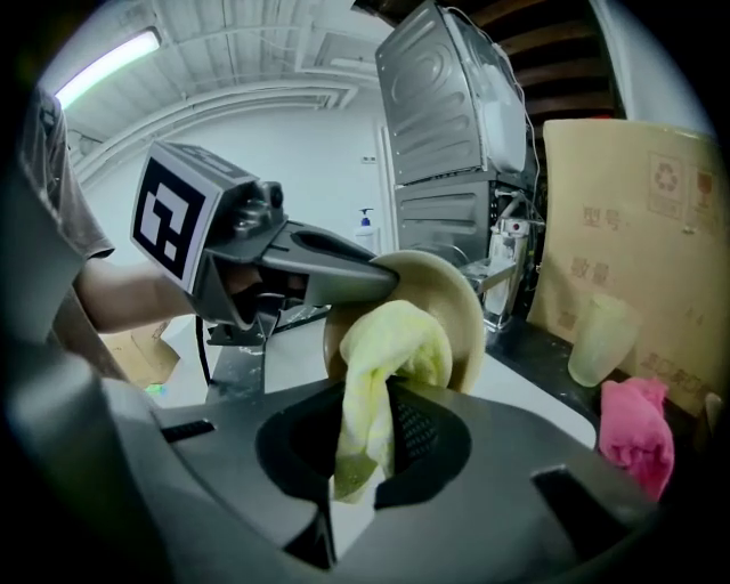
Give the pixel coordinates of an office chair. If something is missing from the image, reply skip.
skip
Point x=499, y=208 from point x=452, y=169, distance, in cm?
21.0
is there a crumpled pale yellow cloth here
yes
